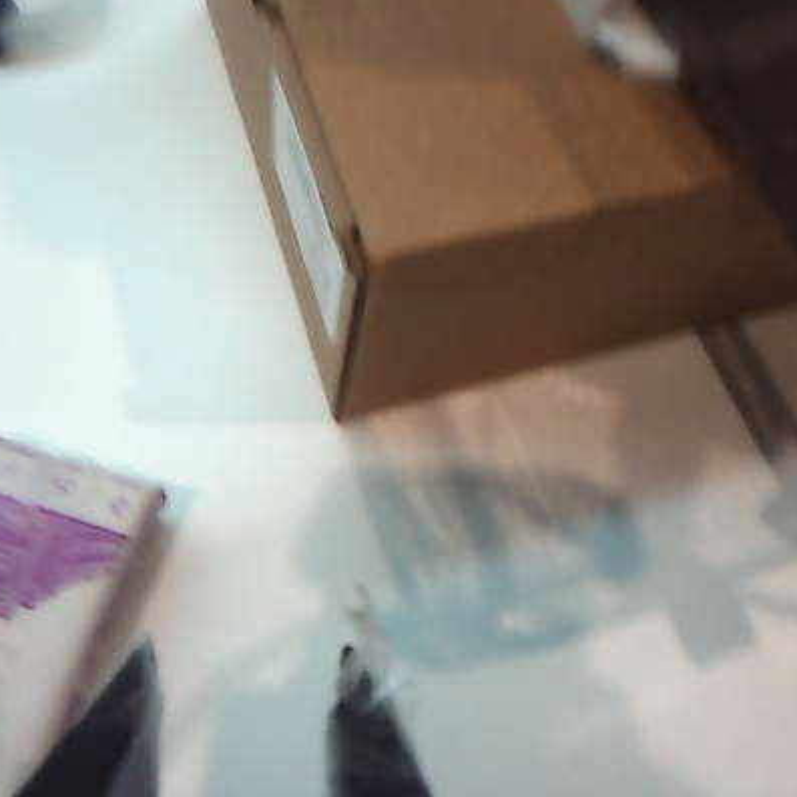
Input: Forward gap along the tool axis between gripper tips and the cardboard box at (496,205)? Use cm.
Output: About 10.6 cm.
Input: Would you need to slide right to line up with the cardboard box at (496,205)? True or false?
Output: true
